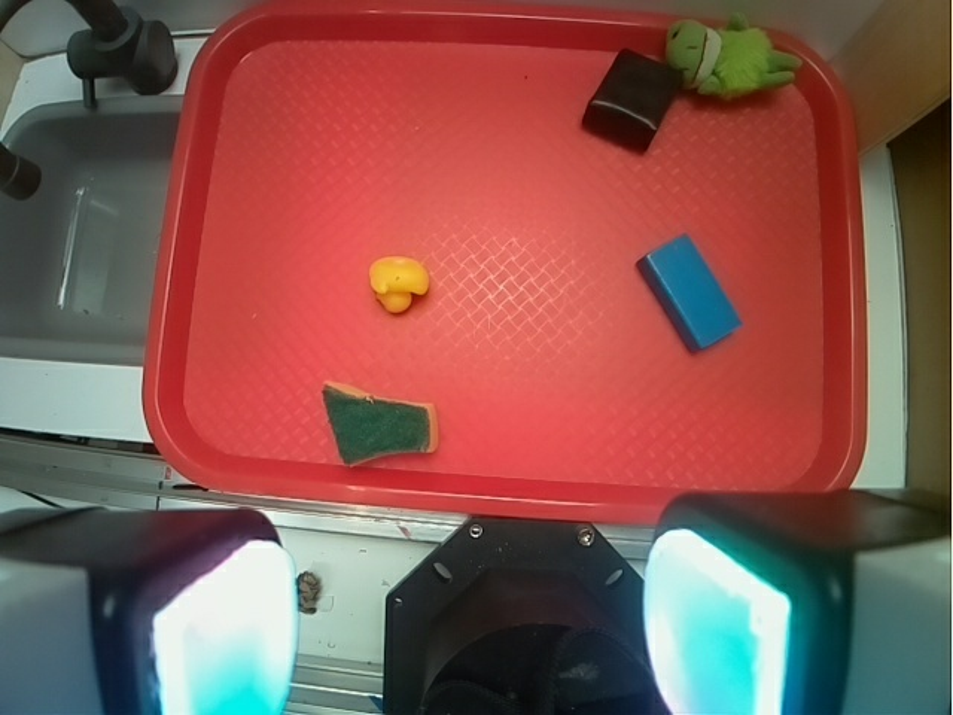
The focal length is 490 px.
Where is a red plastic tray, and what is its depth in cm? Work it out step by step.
Location: (507, 180)
Opposite edges: (164, 234), (862, 284)
Apparent size = sqrt((862 - 164)^2 + (284 - 234)^2) = 700 px
Real size: about 39.3 cm
Distance = focal length * real size / apparent size = 490 * 39.3 / 700 = 27.5 cm
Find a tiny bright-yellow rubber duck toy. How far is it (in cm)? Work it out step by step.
Location: (398, 282)
Opposite edges: (374, 294), (425, 268)
Apparent size = sqrt((425 - 374)^2 + (294 - 268)^2) = 57 px
Real size: about 3.0 cm
Distance = focal length * real size / apparent size = 490 * 3.0 / 57 = 25.8 cm
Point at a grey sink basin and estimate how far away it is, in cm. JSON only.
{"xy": [76, 252], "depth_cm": 29.2}
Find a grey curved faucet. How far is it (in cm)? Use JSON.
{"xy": [112, 46], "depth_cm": 26.1}
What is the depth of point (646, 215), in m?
0.280
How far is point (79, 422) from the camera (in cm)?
27.8
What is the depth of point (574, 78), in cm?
29.0
